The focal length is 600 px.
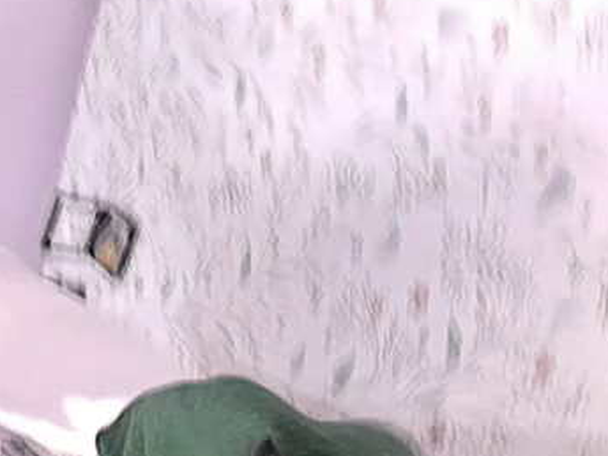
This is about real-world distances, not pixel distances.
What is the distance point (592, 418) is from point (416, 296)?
161 millimetres

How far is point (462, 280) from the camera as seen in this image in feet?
1.407

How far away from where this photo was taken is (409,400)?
1.421 feet

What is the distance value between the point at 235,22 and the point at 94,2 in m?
0.344

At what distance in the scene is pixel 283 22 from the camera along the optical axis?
60.8cm

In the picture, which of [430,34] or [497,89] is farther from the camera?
[430,34]

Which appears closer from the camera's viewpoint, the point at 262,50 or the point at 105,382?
the point at 105,382

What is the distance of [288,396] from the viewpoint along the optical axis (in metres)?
0.502

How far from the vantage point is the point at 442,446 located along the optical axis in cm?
40.9

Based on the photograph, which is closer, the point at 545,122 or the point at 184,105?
the point at 545,122

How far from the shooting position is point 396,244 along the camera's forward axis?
1.541 ft

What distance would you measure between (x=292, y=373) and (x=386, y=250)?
5.22 inches

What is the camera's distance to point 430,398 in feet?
1.389

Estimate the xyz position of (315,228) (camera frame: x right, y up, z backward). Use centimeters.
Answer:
(1.0, -0.1, -52.3)

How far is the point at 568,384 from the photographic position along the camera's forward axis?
364 millimetres

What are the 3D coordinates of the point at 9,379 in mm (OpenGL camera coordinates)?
(-184, -100, -345)

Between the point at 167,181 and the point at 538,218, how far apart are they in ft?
1.376

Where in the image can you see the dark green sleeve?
(191, 440)
